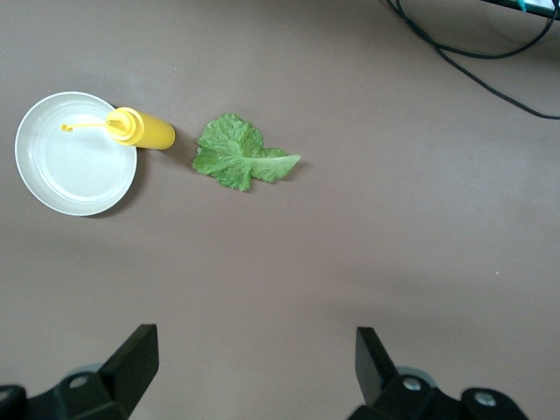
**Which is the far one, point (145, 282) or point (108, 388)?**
Point (145, 282).

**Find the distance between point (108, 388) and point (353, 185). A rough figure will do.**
51 centimeters.

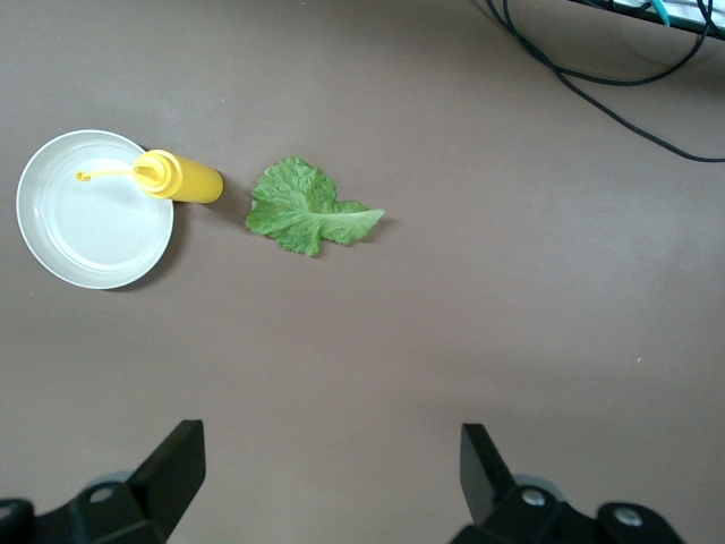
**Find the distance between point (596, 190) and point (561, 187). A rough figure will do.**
5 centimeters.

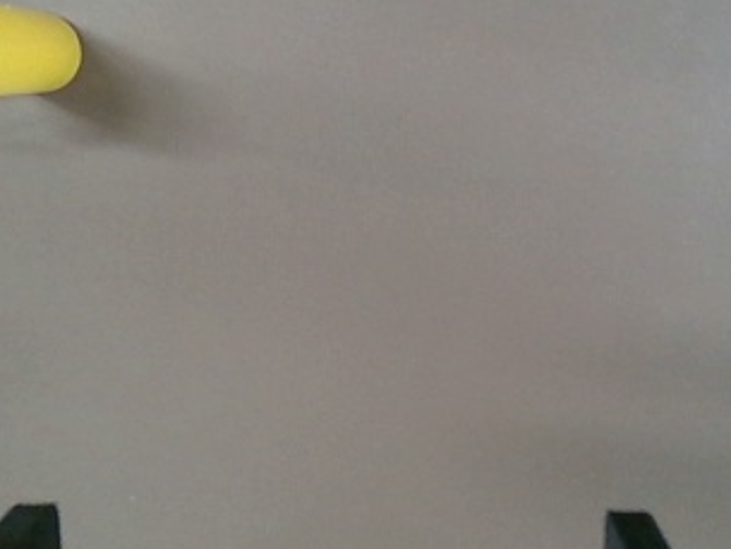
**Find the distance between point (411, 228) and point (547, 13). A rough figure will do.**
15 centimeters.

